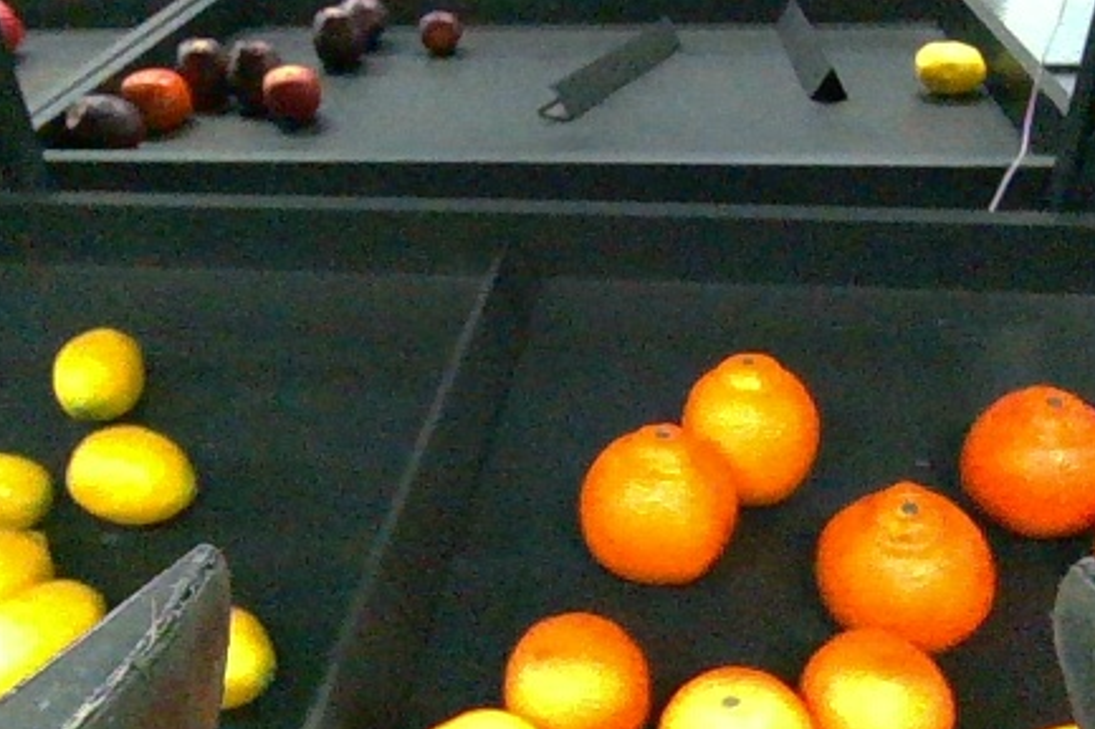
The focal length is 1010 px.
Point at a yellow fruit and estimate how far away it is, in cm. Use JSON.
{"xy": [130, 472], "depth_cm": 68.1}
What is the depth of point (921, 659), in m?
0.51
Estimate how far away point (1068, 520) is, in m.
0.62
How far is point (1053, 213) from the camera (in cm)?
89.3
